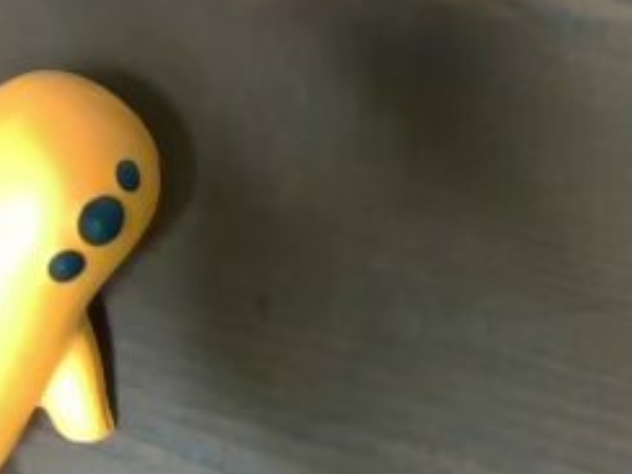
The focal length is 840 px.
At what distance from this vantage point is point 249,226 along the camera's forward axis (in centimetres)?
28.5

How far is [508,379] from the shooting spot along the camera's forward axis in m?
0.28

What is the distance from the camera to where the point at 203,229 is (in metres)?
0.28

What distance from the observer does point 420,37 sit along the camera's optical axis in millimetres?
304

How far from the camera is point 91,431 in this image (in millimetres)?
255

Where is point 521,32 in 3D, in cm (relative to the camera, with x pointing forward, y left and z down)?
(30.6, -7.5, -7.5)

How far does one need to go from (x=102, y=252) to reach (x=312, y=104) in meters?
0.10

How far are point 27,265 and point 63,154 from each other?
0.03 m

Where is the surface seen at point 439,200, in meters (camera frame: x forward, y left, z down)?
(0.290, -0.042, -0.013)

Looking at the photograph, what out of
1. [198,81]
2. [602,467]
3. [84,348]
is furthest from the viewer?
[198,81]

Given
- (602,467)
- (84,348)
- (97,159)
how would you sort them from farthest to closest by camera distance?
1. (602,467)
2. (84,348)
3. (97,159)

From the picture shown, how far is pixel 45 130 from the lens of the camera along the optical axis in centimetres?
22.4

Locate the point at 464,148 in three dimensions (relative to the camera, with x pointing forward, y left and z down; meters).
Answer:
(0.295, -0.052, -0.031)

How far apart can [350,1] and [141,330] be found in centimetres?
13.9

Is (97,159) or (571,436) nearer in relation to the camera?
(97,159)

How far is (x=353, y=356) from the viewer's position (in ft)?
0.91

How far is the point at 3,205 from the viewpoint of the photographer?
21.8 centimetres

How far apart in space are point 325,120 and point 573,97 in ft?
0.30

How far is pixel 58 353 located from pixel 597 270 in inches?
6.99

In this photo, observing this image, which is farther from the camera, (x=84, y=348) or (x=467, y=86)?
(x=467, y=86)

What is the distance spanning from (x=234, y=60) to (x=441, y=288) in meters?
0.11

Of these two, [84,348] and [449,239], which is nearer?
[84,348]

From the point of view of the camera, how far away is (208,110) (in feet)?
0.96
